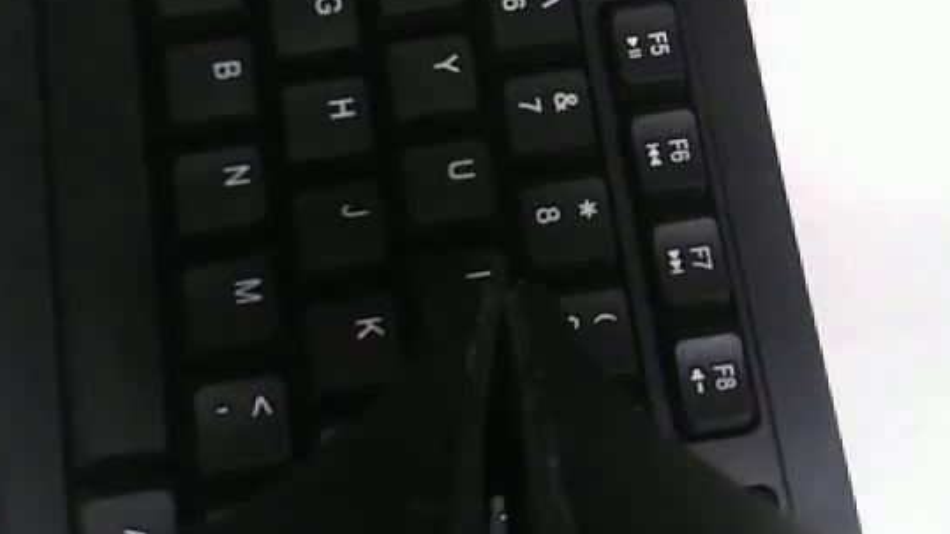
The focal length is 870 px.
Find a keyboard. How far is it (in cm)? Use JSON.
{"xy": [316, 44], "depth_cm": 15.0}
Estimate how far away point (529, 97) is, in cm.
14.8
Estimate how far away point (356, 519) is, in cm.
6.1
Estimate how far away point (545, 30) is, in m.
0.150
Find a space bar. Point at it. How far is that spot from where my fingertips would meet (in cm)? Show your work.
Where the fingertips would meet: at (499, 394), depth ≈ 12.0 cm
Space bar: at (99, 177), depth ≈ 14.7 cm
Ahead = object depth − fingertip depth = 14.7 − 12.0 = 2.7 cm
Right of the fingertips ≈ -6.7 cm
Down from the fingertips ≈ -2.9 cm
Distance = √(ahead² + right² + down²) = √(2.7² + (-6.7)² + (-2.9)²) = 7.8 cm
